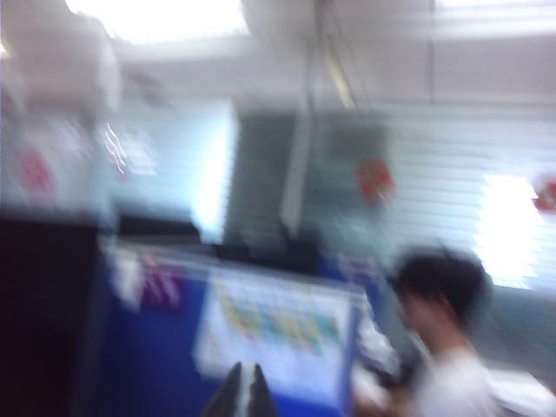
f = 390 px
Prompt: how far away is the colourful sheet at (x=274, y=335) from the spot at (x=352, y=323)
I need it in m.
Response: around 0.158 meters

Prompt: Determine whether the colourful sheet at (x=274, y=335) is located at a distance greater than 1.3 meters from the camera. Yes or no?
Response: no

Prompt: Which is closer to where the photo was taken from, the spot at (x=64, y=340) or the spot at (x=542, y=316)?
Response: the spot at (x=64, y=340)

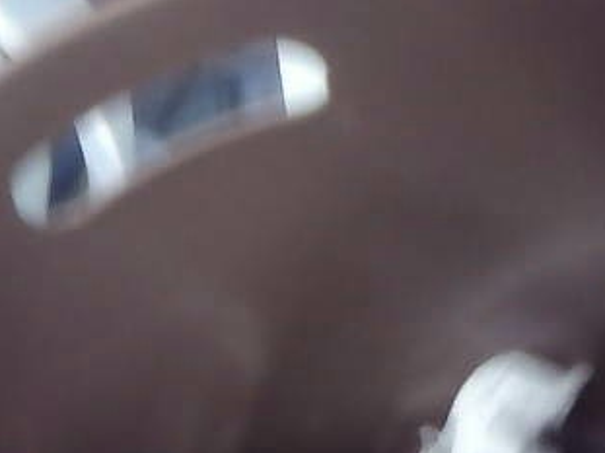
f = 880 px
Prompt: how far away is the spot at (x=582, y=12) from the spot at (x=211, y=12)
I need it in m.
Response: around 0.049 meters

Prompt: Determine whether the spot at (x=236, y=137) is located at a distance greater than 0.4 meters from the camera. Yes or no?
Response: no

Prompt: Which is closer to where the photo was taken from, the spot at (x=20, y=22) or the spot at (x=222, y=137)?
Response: the spot at (x=222, y=137)

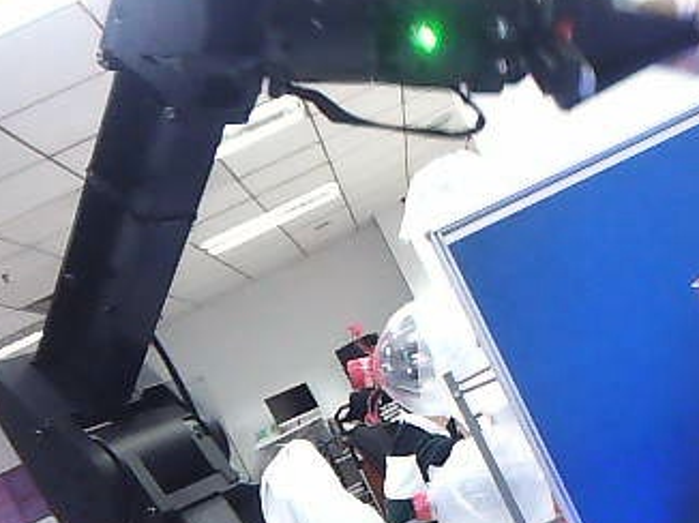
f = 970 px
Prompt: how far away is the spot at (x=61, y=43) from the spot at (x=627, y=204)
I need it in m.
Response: around 2.813 meters

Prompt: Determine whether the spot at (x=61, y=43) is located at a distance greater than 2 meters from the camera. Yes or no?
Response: yes

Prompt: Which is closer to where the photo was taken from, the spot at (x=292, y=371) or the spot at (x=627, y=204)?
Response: the spot at (x=627, y=204)

